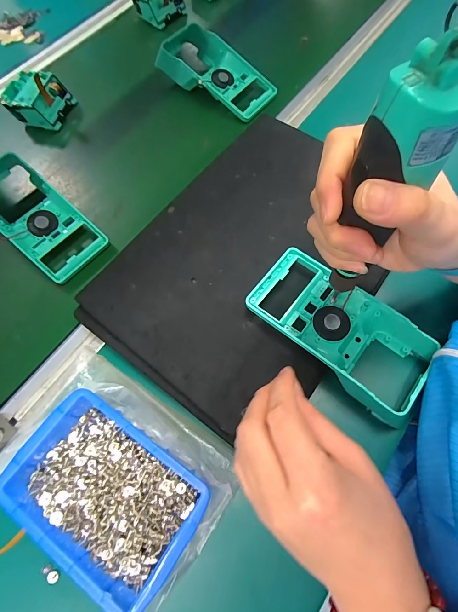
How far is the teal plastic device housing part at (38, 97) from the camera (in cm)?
48.6
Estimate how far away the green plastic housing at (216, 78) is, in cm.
48.6
